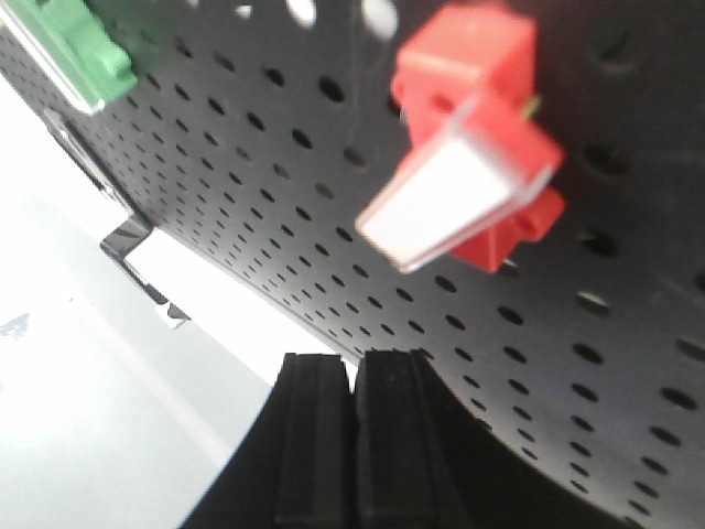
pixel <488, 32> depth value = 8 cm
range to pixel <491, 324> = 16 cm
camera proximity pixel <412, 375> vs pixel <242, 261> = pixel <412, 375>
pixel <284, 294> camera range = 28 cm
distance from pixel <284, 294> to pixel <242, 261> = 3 cm
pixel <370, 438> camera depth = 8 cm
